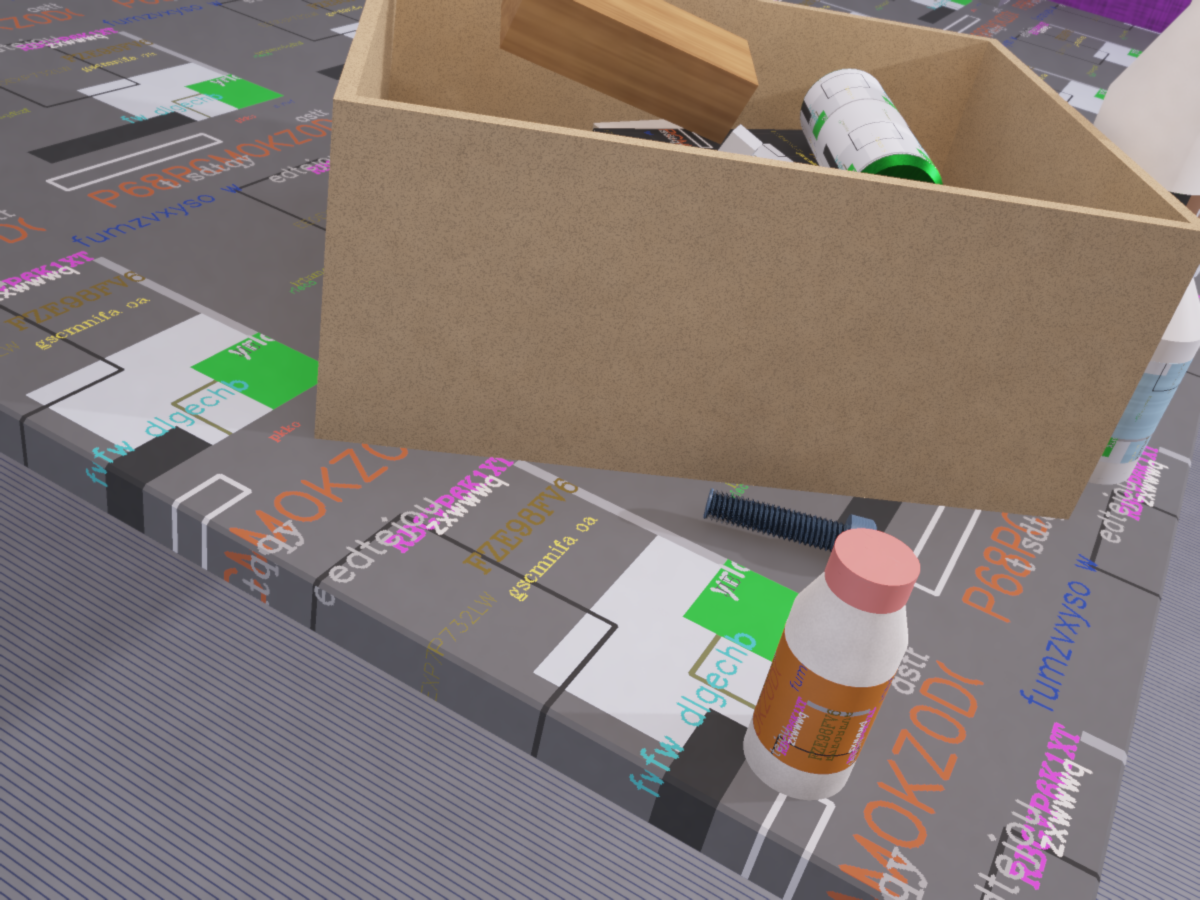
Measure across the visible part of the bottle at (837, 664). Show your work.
Actual size ≈ 4.1 cm
Endpoints: (779, 641), (889, 685)
Apparent size = √((889 - 779)² + (685 - 641)²) = 118 px
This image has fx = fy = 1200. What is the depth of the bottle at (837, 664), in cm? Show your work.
Distance = focal length × actual size / apparent size = 1200 × 4.1 / 118 = 41.7 cm
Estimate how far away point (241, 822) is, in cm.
115.9
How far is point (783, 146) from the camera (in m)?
0.746
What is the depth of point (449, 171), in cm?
50.9
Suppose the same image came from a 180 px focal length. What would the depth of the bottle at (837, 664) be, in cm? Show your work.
Distance = focal length × actual size / apparent size = 180 × 4.1 / 118 = 6.3 cm
